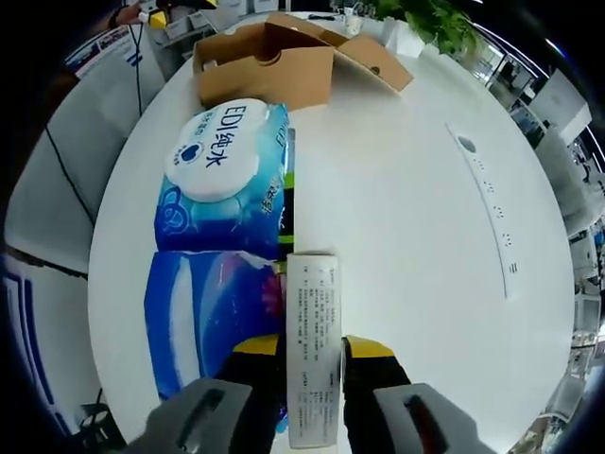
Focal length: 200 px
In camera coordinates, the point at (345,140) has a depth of 203 millimetres.
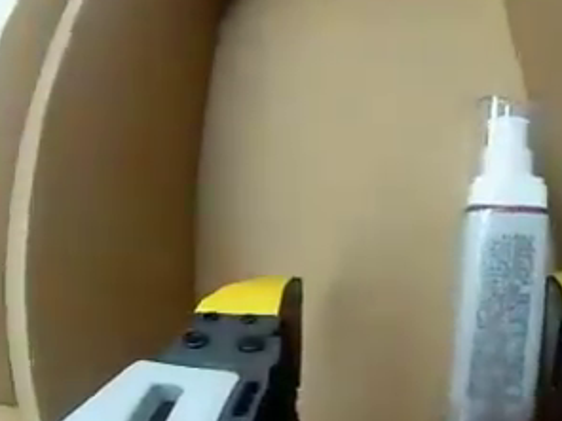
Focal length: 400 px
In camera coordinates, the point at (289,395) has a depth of 87 millimetres.
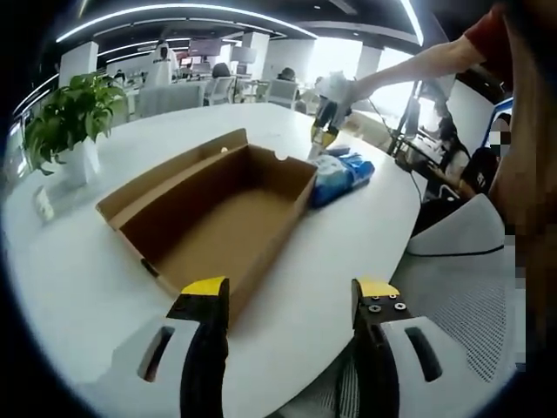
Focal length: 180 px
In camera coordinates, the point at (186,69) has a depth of 3086 millimetres.
